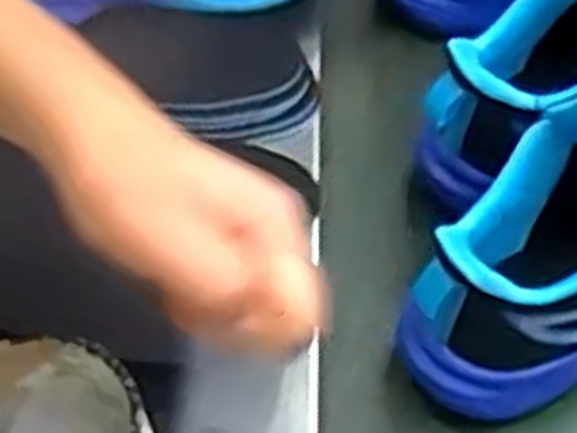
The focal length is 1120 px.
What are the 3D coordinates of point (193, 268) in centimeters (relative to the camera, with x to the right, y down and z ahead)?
(-2.7, 1.5, 32.0)

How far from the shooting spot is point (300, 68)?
2.135 ft

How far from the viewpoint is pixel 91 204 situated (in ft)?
1.095

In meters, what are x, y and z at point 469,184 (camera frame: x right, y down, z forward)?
(0.095, -0.017, 0.592)

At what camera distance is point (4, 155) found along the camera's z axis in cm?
62.6

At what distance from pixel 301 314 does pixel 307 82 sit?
13.27 inches

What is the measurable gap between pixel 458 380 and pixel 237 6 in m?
0.264

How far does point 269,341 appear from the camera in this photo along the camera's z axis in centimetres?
33.0

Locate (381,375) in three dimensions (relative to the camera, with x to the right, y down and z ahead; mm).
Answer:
(48, 82, 573)

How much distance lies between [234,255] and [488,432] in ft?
0.908

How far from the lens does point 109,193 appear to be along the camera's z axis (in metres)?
0.329

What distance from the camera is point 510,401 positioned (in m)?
0.529

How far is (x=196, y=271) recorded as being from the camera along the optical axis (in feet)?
1.050

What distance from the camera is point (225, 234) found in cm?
32.2

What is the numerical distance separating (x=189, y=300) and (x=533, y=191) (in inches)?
9.98

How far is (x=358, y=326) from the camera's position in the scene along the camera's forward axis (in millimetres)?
582

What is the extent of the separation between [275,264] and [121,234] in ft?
0.150

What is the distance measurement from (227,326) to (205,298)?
1.1 cm
